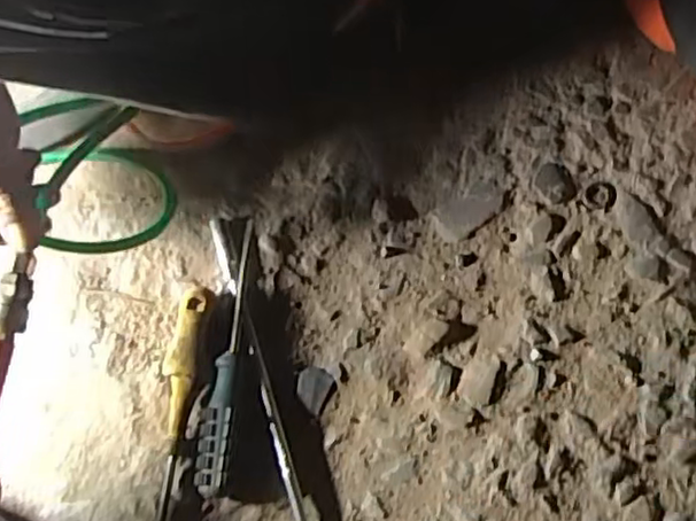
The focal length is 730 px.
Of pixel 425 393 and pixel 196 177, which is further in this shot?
pixel 196 177

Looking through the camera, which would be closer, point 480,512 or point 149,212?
point 480,512

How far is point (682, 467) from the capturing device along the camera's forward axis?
19.27 inches

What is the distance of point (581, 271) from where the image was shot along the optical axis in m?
0.54

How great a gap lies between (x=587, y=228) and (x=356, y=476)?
0.823 ft

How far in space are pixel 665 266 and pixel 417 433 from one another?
0.728 feet

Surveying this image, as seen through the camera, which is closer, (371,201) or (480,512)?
(480,512)

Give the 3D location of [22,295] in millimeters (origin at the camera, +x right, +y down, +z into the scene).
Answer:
(-196, 23, 472)

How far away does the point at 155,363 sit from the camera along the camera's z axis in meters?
0.55

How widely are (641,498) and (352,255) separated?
273 mm

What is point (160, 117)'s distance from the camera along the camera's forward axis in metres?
0.56

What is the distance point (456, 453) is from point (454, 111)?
262 mm

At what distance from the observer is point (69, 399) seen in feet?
1.79

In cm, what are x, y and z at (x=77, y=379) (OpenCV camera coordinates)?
(-19.3, 8.7, 55.2)

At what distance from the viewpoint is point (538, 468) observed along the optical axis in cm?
49.8

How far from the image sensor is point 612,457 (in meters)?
0.50

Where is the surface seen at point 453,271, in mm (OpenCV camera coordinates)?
(81, 9, 546)

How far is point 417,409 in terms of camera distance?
0.52 metres

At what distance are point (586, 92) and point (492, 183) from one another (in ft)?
0.34

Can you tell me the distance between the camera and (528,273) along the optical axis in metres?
0.54

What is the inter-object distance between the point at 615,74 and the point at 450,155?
147 millimetres
